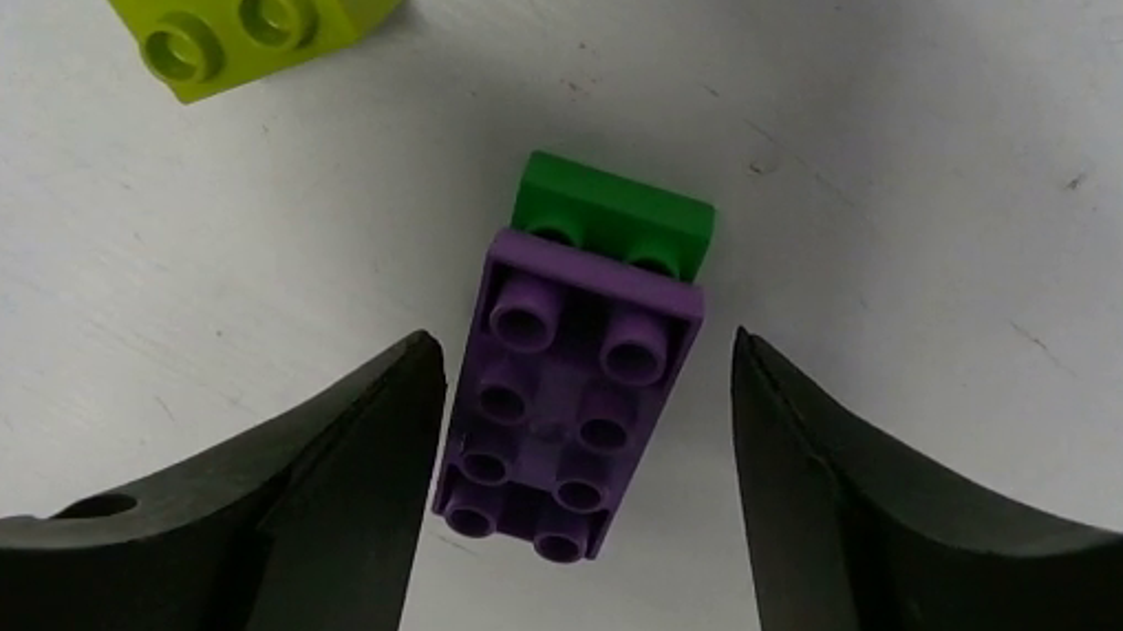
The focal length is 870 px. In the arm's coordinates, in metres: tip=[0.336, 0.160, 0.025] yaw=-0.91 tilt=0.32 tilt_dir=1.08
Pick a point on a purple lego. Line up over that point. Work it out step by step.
Purple lego: at (581, 336)
Where the gripper would land: (586, 351)
Error right in the picture ≈ 0.002 m
Error up in the picture ≈ 0.016 m
Picture right, in the arm's axes = (cos(yaw), sin(yaw)) = (cos(-0.91), sin(-0.91)) = (0.614, -0.790)
Picture up, in the arm's axes = (-sin(yaw), cos(yaw)) = (0.790, 0.614)
Move = error right × picture right + error up × picture up = 0.002 × (0.614, -0.790) + 0.016 × (0.790, 0.614) = (0.014, 0.008) m
New position = tip + move = (0.336, 0.160) + (0.014, 0.008) = (0.350, 0.168) m
Length of the move = √(0.014² + 0.008²) = 0.016 m
Already lined up (within 0.02 m)? 0.016 < 0.02, so yes
